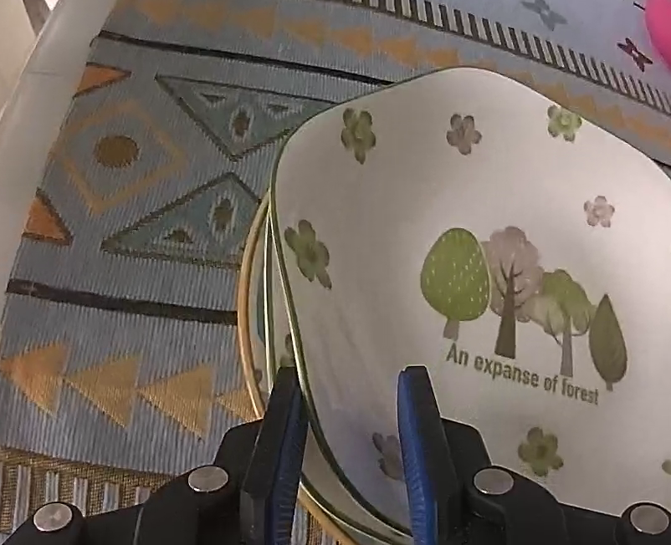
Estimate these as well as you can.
How much is the distance from the white square plate at (492, 228) to point (503, 379)?
Answer: 6.0 centimeters
In terms of depth, which comes first from the camera: point (270, 307) or the white square plate at (492, 228)?
Answer: point (270, 307)
Tell me how far into the scene point (169, 511) sits, measured from the camera.
Answer: 7.0 centimeters
I need to know if point (17, 369) is closer than 8 centimeters to the camera.
Answer: no
how far apart point (123, 269) and point (169, 511)
Answer: 12.3 centimeters
Quick one: point (175, 345) nearer the lens than point (223, 453)?
Answer: no
